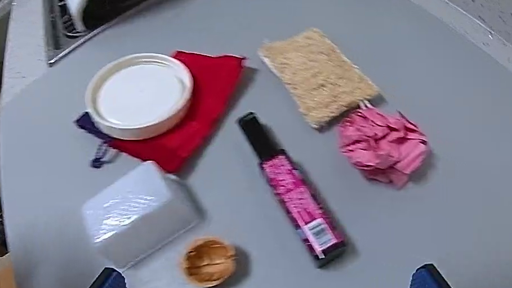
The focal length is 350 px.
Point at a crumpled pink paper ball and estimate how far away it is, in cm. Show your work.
Pixel: (384, 146)
Edge pixels: (349, 112), (414, 173)
Apparent span = sqrt((414 - 349)^2 + (173 - 112)^2) = 89 px
Real span ≈ 6.2 cm
Distance = focal length * real span / apparent span = 350 * 6.2 / 89 = 24.4 cm
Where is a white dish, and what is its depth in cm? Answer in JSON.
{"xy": [139, 97], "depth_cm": 28.9}
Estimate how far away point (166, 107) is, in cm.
28.3
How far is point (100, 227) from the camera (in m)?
0.216
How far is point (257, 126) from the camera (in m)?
0.260
